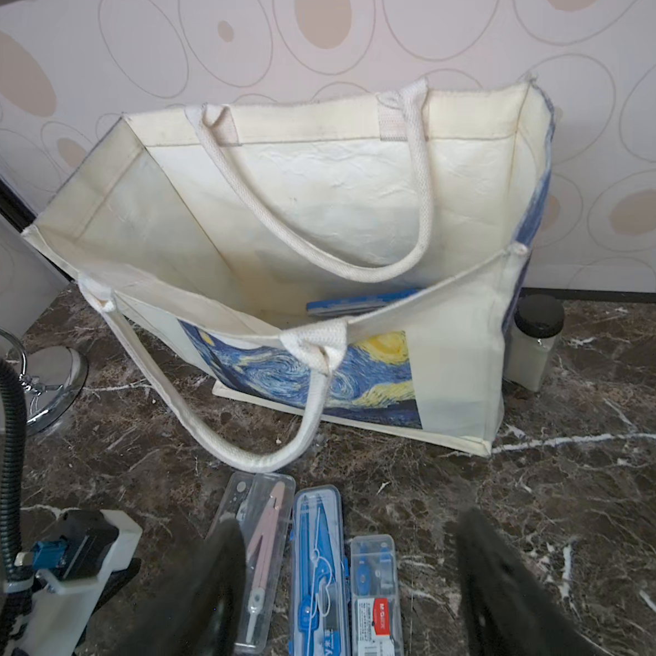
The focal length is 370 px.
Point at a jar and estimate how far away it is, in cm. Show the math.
Position in the image: (530, 349)
Edge pixels: (517, 383), (547, 295)
Apparent size = √((547 − 517)² + (383 − 295)²) = 93 px
True size ≈ 10.1 cm
Depth = focal length × true size / apparent size = 370 × 10.1 / 93 = 40.2 cm
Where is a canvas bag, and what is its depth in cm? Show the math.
Position in the image: (452, 371)
Edge pixels: (281, 105), (308, 447)
Apparent size = √((308 − 281)² + (447 − 105)²) = 343 px
True size ≈ 24.3 cm
Depth = focal length × true size / apparent size = 370 × 24.3 / 343 = 26.2 cm
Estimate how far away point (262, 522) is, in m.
0.377
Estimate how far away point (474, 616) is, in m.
0.082
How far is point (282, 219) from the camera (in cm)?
35.8
